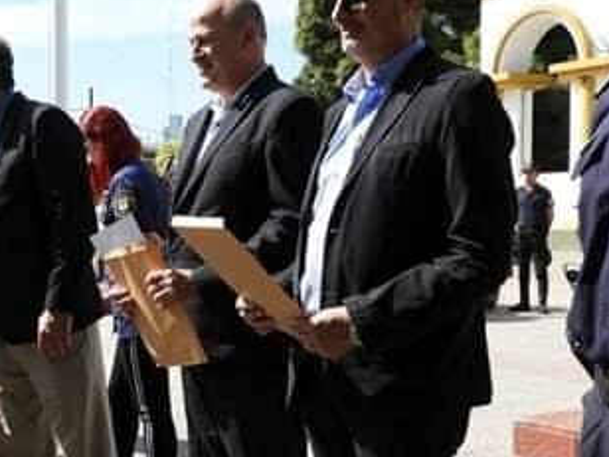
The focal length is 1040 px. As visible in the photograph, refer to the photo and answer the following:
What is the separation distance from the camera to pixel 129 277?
9.55 ft

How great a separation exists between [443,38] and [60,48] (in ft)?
47.6

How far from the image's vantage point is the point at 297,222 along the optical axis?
286 cm

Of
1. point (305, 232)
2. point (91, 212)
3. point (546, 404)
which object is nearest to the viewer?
point (305, 232)

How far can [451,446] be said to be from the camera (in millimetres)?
2434

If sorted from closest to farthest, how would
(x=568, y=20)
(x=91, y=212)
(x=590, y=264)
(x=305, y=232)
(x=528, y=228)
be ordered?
(x=590, y=264) < (x=305, y=232) < (x=91, y=212) < (x=528, y=228) < (x=568, y=20)

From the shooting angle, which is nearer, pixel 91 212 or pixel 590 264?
pixel 590 264

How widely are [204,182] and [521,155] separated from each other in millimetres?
17875

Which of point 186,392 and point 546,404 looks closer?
point 186,392

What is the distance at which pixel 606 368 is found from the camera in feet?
6.45

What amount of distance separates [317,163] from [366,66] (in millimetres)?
275

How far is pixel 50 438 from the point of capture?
12.0 ft

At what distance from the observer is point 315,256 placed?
2579mm

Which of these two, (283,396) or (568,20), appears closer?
(283,396)

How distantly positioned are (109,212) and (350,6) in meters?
2.19

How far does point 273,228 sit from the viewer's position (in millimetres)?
2858

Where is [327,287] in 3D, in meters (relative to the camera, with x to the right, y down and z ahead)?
(0.05, 0.14, 2.49)

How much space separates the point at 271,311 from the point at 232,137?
2.52 ft

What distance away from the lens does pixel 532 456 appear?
222 inches

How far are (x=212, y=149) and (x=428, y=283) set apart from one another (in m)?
1.00

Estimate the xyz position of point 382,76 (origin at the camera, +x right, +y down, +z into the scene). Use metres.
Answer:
(0.18, -0.37, 2.55)

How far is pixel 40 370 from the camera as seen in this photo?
345 centimetres

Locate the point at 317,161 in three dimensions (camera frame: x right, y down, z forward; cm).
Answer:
(3, -17, 270)
